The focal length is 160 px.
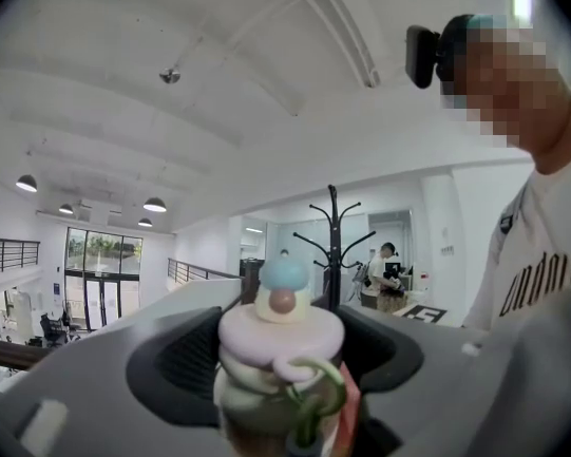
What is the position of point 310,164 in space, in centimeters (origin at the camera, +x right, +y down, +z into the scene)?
(32.9, -82.8, 196.4)

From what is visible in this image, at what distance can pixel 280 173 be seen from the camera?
2.277 m

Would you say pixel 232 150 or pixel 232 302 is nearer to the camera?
pixel 232 302

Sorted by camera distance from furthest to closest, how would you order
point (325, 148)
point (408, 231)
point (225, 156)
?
1. point (408, 231)
2. point (225, 156)
3. point (325, 148)

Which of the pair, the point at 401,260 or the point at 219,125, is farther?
the point at 401,260

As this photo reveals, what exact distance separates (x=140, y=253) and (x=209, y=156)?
5.233 metres

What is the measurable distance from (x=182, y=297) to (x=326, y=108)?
10.570 feet

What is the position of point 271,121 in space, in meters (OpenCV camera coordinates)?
(-0.229, -1.919, 2.554)

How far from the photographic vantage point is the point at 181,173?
12.152 ft

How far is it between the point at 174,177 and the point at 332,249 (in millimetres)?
4874

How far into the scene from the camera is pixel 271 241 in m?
4.578

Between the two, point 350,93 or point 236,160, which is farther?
point 236,160

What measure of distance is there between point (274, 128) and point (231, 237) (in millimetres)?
2384

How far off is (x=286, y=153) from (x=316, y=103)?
90.5 cm

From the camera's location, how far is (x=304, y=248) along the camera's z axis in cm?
416.5

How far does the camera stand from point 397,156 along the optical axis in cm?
131.5

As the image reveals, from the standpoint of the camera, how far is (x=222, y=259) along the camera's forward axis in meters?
3.407

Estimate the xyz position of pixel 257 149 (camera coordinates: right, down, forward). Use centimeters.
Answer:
(-51.7, -147.4, 275.6)

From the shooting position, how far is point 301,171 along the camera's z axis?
2043mm

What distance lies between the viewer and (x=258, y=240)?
4702mm

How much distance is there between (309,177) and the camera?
1.938 m

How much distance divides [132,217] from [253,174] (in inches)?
224.16

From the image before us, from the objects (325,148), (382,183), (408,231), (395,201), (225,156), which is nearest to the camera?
(382,183)
